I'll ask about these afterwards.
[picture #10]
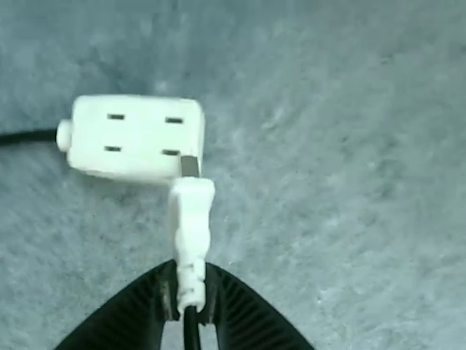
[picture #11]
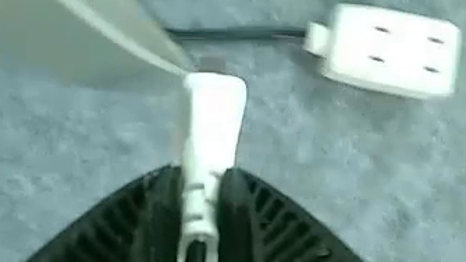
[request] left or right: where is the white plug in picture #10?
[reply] left
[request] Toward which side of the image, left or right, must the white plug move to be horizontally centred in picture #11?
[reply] left
